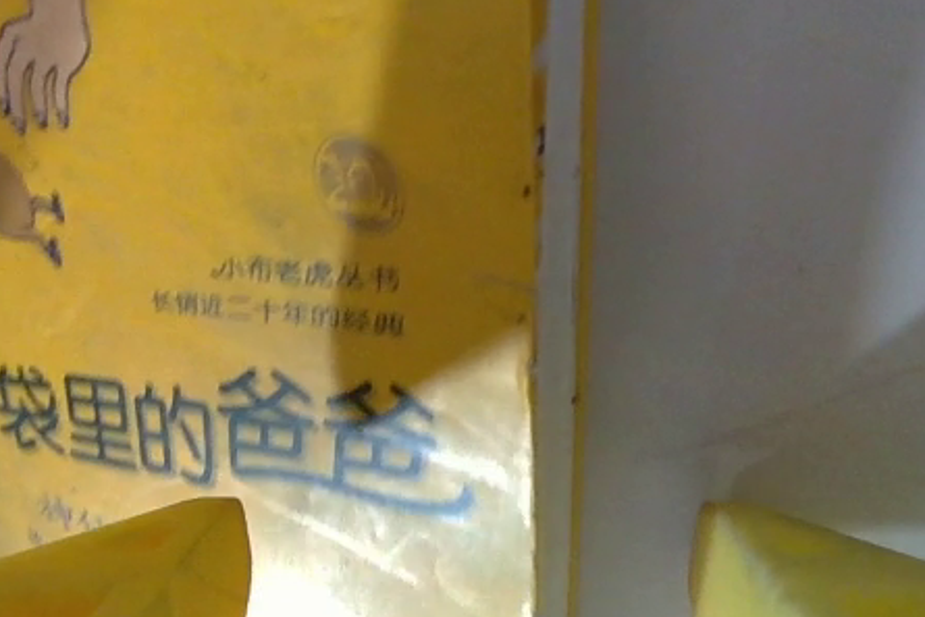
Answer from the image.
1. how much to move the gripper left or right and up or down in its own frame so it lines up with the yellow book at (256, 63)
Shift 2 cm left and 5 cm up.
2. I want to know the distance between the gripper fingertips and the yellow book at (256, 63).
6 cm away.
